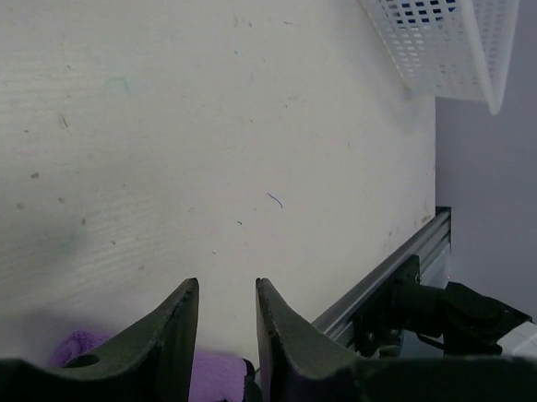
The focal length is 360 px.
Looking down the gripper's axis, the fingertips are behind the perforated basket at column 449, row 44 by 0.292 m.
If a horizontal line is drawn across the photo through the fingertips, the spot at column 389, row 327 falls below it.
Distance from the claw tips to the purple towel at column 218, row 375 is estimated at 0.116 m.
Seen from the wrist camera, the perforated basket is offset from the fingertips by 0.215 m right.
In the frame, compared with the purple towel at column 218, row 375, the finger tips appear higher.
